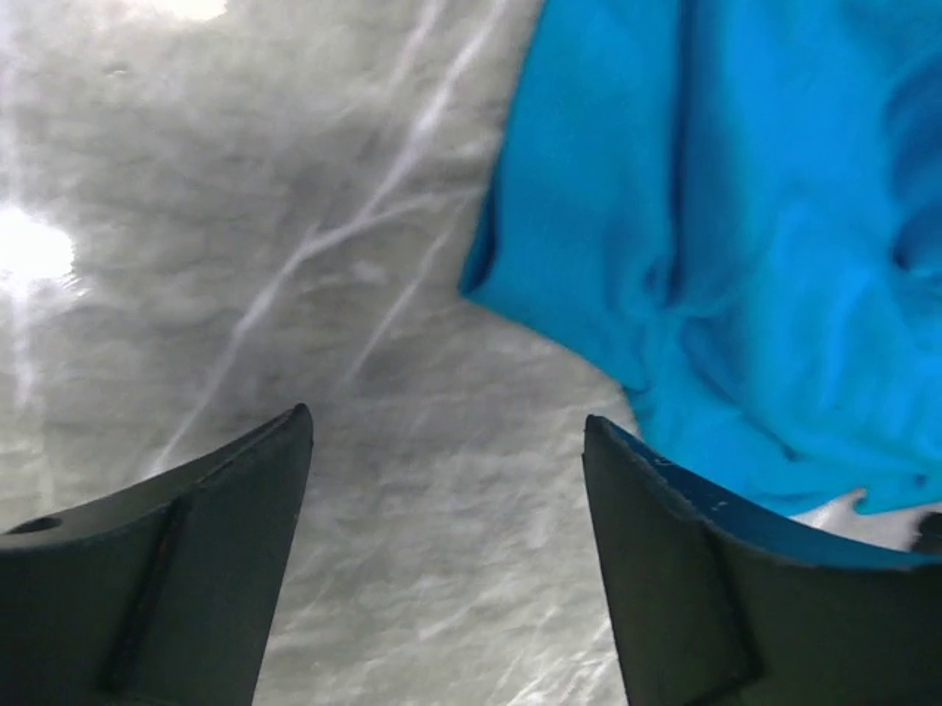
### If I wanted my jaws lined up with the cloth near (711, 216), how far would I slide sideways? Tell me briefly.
7.5 cm to the right, more or less.

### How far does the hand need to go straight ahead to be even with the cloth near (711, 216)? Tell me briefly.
I'd say 5.6 cm.

